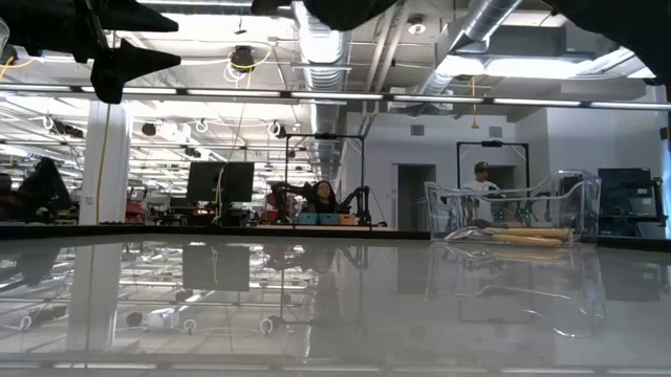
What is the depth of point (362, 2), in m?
0.223
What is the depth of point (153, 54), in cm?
42.0
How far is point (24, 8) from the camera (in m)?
0.335
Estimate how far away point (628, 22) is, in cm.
31.5
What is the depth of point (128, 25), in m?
0.355
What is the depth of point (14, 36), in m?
0.344
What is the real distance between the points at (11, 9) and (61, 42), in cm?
4.4
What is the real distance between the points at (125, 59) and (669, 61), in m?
0.578
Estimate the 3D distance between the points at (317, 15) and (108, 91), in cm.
32.1
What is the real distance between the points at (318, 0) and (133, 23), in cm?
23.7
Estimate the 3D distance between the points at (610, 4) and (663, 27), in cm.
5.1
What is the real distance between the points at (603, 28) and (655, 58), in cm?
5.8
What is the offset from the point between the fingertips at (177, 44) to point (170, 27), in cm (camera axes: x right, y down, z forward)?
0.5, -0.7, -2.8
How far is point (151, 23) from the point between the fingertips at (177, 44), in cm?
4.2
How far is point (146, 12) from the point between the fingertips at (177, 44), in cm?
4.6
